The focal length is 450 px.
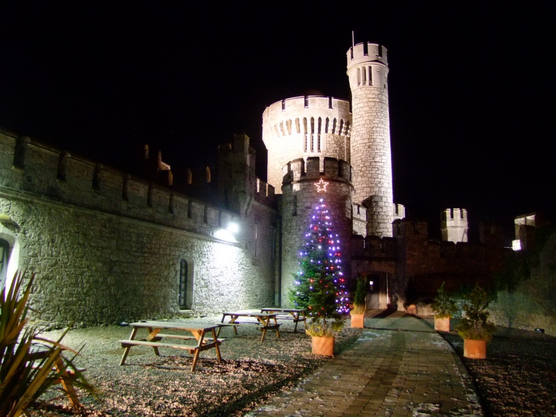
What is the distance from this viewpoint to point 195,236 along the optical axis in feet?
47.2

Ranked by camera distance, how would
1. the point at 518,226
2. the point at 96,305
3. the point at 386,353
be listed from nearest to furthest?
the point at 386,353
the point at 96,305
the point at 518,226

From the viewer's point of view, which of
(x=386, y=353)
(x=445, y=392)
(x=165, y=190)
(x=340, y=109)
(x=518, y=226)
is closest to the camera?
(x=445, y=392)

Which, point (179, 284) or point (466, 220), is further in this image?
point (466, 220)

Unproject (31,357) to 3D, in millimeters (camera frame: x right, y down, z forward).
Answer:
(-1619, 976, 2938)

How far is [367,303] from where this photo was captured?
72.7ft

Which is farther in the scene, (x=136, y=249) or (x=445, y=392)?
(x=136, y=249)

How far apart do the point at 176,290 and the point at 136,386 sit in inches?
326

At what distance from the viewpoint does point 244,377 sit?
570cm

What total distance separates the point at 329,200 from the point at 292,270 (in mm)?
3309

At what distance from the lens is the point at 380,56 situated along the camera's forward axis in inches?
1087

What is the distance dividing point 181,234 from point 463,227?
24930mm

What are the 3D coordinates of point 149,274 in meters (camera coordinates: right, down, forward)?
(-3.53, 1.81, 12.27)

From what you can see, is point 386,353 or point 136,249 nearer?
point 386,353

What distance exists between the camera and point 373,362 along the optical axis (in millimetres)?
7016

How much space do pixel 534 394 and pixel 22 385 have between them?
5.43m

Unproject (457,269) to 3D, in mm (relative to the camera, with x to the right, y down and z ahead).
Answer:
(7918, 2687, 19656)

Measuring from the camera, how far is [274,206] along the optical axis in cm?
2031

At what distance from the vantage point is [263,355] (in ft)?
24.5

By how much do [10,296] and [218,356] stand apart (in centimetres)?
436

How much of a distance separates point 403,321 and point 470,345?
7373mm

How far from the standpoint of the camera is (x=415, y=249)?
64.4ft

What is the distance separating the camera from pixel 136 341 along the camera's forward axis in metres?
6.31
